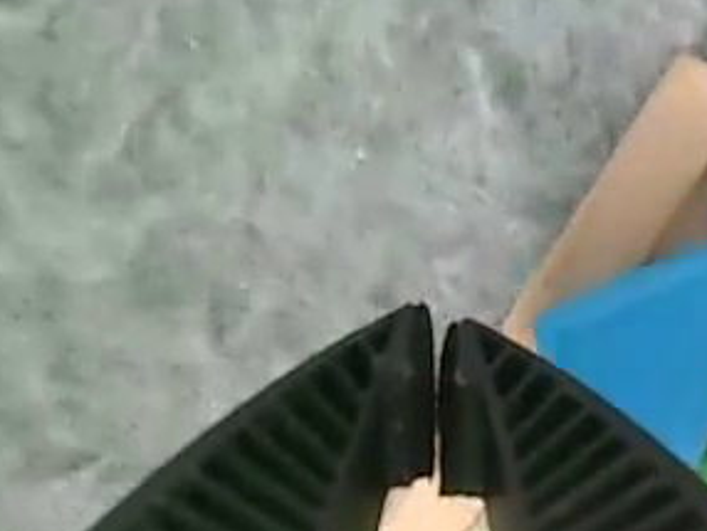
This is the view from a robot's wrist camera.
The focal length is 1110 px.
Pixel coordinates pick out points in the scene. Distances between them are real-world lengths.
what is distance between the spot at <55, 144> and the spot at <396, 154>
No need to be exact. approximately 5 centimetres
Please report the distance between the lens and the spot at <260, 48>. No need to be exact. approximately 15 centimetres
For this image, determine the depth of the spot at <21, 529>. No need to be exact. approximately 17 centimetres
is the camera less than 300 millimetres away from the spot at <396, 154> yes
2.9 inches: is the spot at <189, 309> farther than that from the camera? yes
